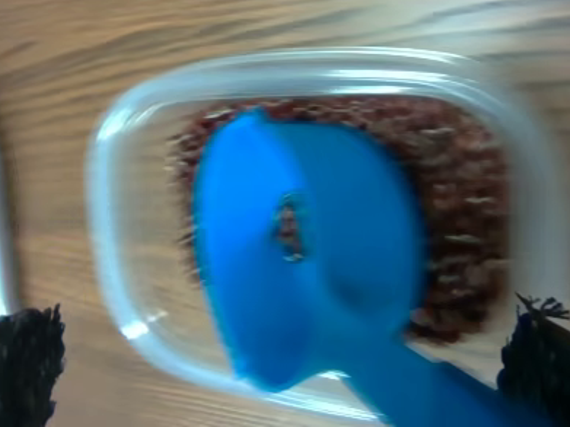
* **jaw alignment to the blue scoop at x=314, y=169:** right: 8 millimeters, then up: 3 millimeters
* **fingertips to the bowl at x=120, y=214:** 113 millimeters
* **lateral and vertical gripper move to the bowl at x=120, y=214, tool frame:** left: 67 millimeters, then down: 24 millimeters
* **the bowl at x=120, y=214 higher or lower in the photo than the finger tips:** higher
